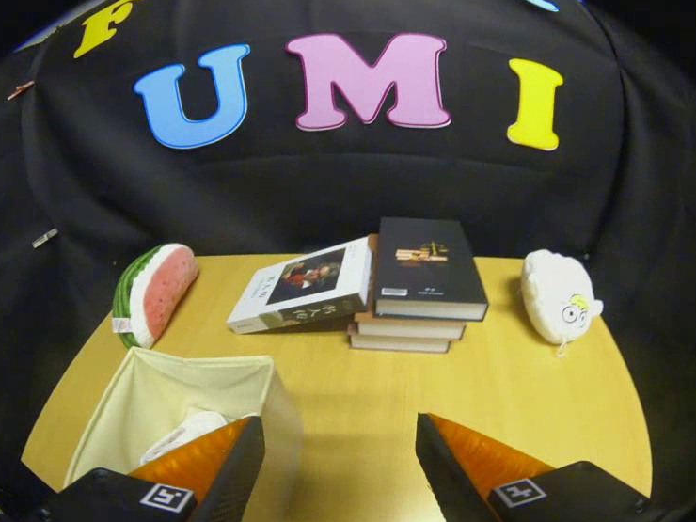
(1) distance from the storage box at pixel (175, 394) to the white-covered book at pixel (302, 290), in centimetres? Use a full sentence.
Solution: The direct distance between the storage box at pixel (175, 394) and the white-covered book at pixel (302, 290) works out to 27.4 cm.
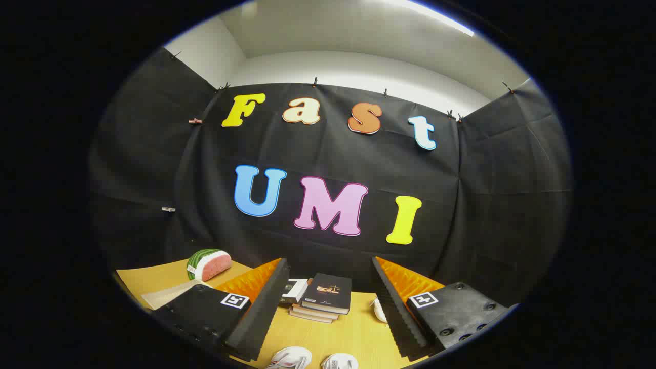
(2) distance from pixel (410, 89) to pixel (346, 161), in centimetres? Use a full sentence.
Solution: The direct distance between pixel (410, 89) and pixel (346, 161) works out to 93.1 cm.
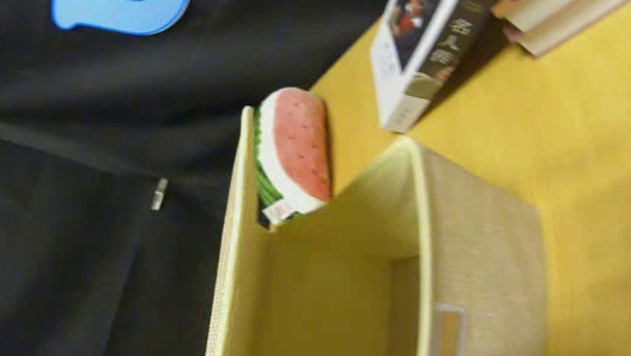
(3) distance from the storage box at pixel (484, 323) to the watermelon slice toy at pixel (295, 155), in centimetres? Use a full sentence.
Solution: The direct distance between the storage box at pixel (484, 323) and the watermelon slice toy at pixel (295, 155) works out to 48.3 cm.
